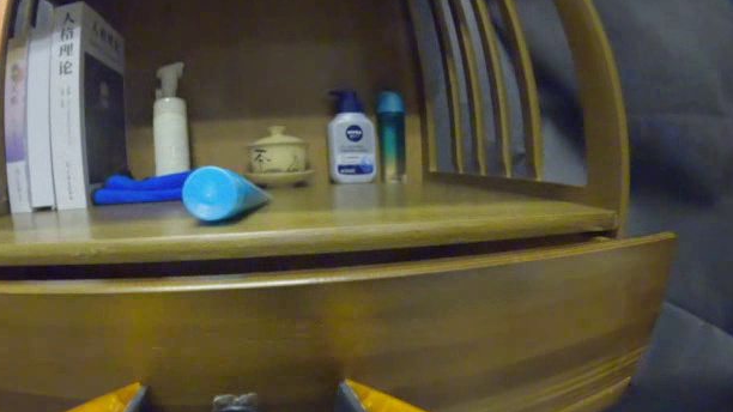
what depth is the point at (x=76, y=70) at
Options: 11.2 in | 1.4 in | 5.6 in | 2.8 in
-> 11.2 in
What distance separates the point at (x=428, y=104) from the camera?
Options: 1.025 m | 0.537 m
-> 0.537 m
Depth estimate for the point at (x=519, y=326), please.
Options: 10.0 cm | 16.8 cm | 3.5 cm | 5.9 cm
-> 16.8 cm
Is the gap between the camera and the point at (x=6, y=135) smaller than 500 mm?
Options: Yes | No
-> Yes
